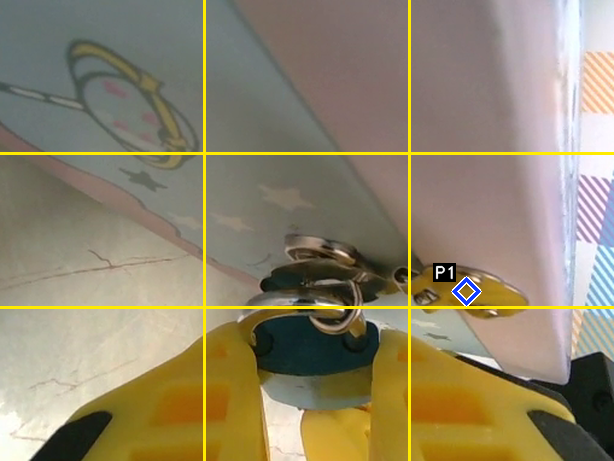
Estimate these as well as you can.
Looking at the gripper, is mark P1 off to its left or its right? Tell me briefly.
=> Mark P1 lies to the gripper's right.
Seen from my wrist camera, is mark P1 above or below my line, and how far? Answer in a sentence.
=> On the wrist cam picture, mark P1 is away from where the fingers aim, vertically, by 2.4 cm up.
